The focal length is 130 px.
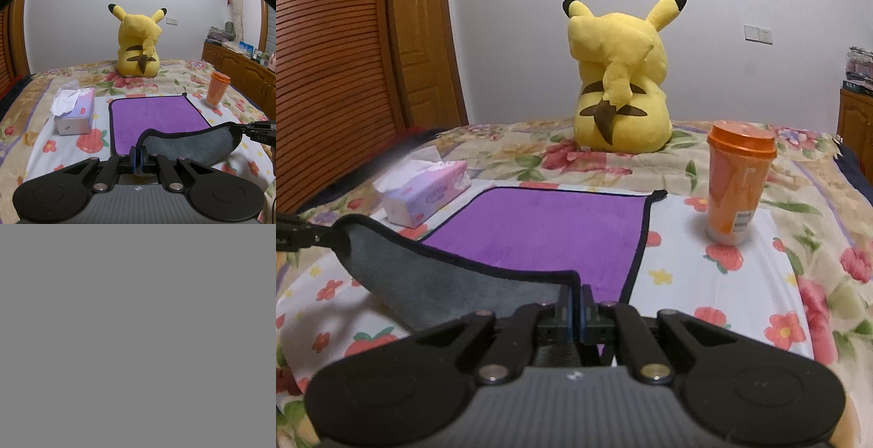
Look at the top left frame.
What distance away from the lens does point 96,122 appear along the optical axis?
13.39 inches

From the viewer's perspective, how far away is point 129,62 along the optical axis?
1.946 ft

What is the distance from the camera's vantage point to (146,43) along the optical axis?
1.746 ft

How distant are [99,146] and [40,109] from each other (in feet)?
1.036

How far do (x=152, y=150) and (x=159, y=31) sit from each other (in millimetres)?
599

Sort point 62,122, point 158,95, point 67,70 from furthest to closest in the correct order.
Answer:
point 67,70, point 158,95, point 62,122

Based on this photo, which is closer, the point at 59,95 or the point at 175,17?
the point at 59,95

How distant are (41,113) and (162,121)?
41.9 centimetres

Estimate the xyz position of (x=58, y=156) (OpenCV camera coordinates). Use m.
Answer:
(-0.182, 0.085, 0.238)

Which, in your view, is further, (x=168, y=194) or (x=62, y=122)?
(x=62, y=122)

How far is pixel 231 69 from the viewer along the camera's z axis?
47.03 inches

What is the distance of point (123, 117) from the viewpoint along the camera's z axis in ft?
1.182

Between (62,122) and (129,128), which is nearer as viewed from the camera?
(62,122)

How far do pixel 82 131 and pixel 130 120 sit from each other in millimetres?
132

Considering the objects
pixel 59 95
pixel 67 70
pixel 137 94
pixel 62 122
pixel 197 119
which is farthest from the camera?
pixel 67 70

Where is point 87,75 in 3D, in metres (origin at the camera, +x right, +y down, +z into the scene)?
(-0.301, -0.253, 0.672)

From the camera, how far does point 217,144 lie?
0.735 feet

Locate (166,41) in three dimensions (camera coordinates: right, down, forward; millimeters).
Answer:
(372, -1049, 1474)

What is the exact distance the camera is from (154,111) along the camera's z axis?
0.391 m

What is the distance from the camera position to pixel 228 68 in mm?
1238

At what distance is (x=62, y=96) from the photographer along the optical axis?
0.982 feet

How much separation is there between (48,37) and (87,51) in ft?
1.935

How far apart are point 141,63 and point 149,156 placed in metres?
0.559
